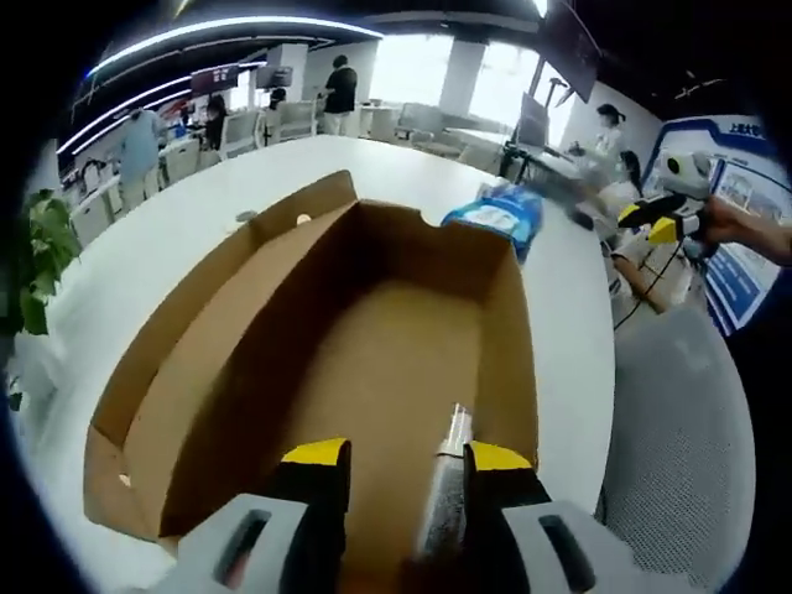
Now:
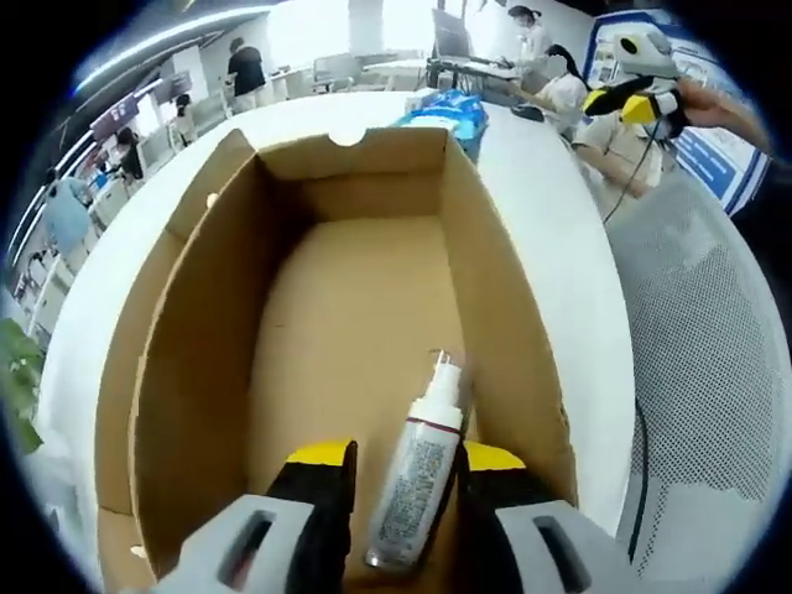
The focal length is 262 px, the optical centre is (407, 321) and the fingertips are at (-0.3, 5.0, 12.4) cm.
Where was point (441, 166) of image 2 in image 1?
[496, 266]
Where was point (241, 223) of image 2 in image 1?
[331, 256]
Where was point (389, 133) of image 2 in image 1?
[465, 226]
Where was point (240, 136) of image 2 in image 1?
[349, 180]
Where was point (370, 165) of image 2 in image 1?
[442, 245]
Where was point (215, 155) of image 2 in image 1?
[320, 183]
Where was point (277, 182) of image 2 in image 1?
[362, 228]
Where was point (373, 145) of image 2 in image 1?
[450, 232]
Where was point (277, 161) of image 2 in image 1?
[370, 213]
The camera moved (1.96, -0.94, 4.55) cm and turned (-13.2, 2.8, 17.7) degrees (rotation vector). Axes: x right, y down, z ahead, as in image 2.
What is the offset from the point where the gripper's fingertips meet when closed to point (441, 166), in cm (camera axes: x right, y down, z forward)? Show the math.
In image 1: (496, 266)
Lens distortion: large, but it mostly cancels out here
With the camera's turn undone = (496, 266) rotated by (13.2, -2.8, -17.7) degrees = (457, 175)
Disparity in x = 457 - 441 = 16 px
Pixels from centre = 457 - 407 = 50 px
Depth = (focal length · move right - pixels from centre · move ahead) / disparity = (262 · 1.96 - 50 · 4.55) / 16 = (513.52 - 227.5) / 16 = 286.02 / 16 = 17.9 cm
Right of the camera ≈ 2.7 cm
Down from the camera ≈ -12.3 cm
Offset = (right, down, depth) - fingertips = (2.7, -12.3, 17.9) - (-0.3, 5.0, 12.4) = (3.0, -17.3, 5.5) cm
Between the fingers? no
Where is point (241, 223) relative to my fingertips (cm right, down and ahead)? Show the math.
In image 1: (331, 256)
Lens distortion: too large to triangulate
Depth ≈ 14.5 cm
Right of the camera ≈ -11.5 cm
Down from the camera ≈ -6.8 cm
Offset = (right, down, depth) - fingertips = (-11.5, -6.8, 14.5) - (-0.3, 5.0, 12.4) = (-11.2, -11.8, 2.1) cm
Between the fingers? no
